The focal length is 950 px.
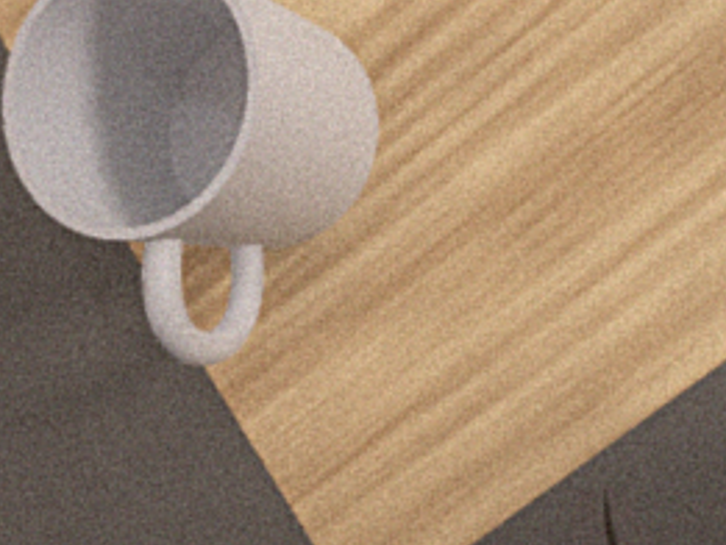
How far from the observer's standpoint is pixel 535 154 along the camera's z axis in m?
0.30

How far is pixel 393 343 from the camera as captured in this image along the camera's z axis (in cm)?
32.1

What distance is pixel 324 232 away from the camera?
0.33 m

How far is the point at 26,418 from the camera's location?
0.38 m

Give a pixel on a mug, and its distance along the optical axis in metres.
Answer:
(171,115), 0.354 metres
